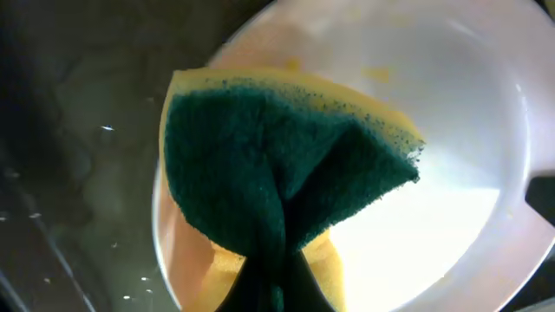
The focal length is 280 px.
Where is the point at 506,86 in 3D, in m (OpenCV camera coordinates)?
(0.107, -0.033, 0.131)

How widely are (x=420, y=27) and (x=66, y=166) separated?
0.153 metres

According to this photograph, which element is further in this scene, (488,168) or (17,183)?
(488,168)

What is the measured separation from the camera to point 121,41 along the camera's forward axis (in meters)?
0.100

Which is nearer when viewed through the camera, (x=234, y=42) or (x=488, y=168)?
(x=234, y=42)

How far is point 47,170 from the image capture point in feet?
0.353

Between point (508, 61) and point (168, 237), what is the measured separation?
0.564 ft

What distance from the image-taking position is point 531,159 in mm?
145

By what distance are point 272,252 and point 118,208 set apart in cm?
7.5

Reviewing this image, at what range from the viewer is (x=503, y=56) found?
126 millimetres

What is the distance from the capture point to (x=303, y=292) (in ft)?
0.200

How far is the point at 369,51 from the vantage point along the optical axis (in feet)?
0.378

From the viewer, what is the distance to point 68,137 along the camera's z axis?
0.106 m

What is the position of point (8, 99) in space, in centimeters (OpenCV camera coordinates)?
(-9.6, -2.0, 9.9)

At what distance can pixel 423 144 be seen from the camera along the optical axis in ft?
0.433

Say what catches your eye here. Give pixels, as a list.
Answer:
- sponge [277, 165]

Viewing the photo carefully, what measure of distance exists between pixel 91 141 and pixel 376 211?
12.9cm

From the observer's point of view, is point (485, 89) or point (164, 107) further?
point (485, 89)
